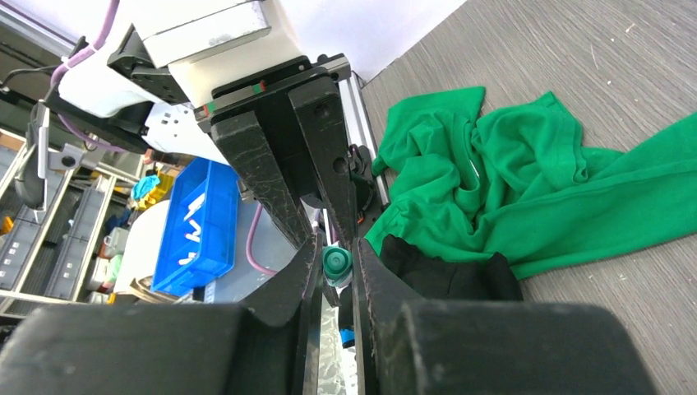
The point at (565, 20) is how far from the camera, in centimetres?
43.6 cm
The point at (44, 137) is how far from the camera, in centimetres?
54.3 cm
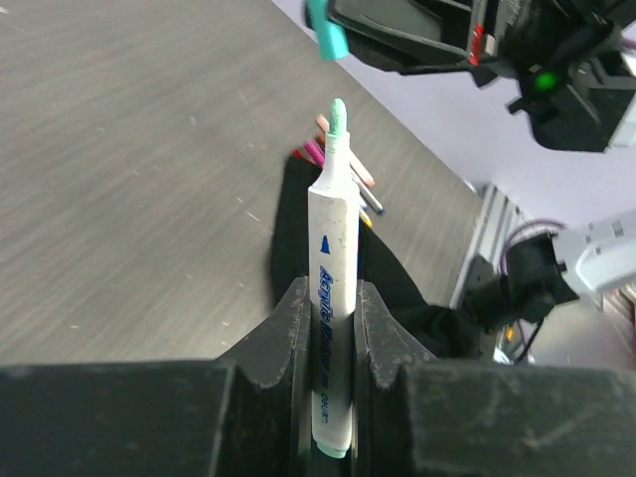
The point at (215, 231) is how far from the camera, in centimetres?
44.4 cm
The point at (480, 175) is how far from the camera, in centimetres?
79.3 cm
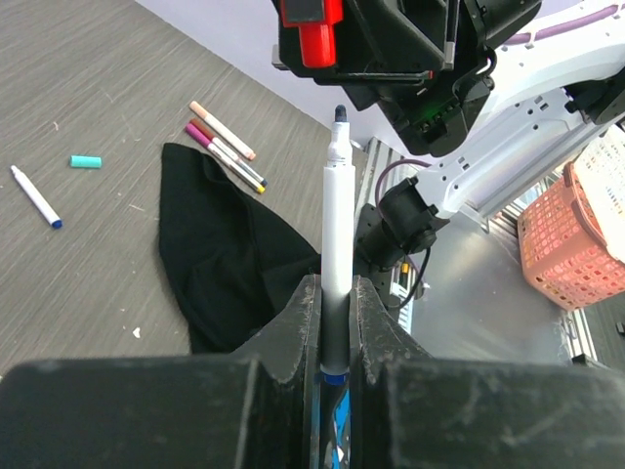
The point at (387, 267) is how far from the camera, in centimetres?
61.4 cm
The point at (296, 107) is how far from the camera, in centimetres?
78.8 cm
